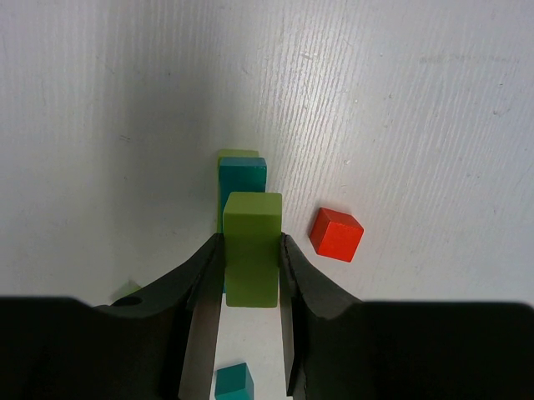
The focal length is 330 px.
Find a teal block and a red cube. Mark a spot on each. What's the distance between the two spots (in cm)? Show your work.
Teal block: pixel (242, 174), depth ≈ 16.9 cm
Red cube: pixel (336, 233), depth ≈ 21.0 cm
Offset in the image plane ≈ 6.7 cm
Depth offset = 21.0 - 16.9 = 4.1 cm
Straight-line distance = sqrt(offset in the image plane^2 + depth offset^2) = sqrt(6.7^2 + 4.1^2) = 7.9 cm
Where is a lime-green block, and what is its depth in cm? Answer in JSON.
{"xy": [253, 214], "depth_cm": 13.7}
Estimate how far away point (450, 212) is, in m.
0.24
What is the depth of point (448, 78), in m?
0.20
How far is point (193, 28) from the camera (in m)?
0.19
